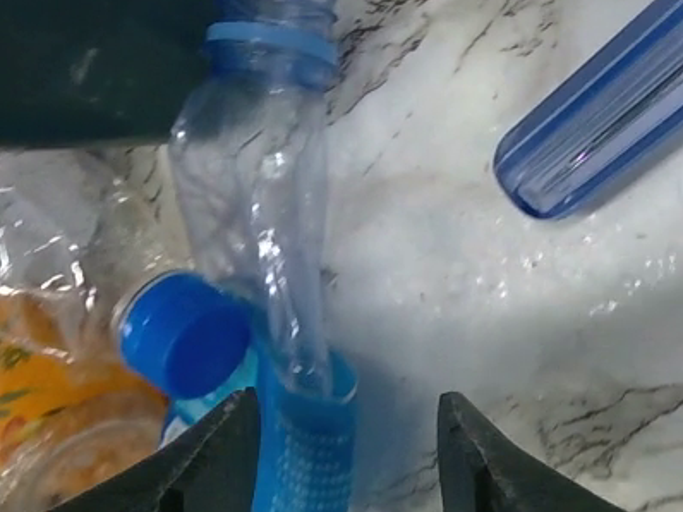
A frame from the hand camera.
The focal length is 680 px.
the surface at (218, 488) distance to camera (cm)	12
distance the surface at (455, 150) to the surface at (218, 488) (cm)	10
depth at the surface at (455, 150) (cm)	17
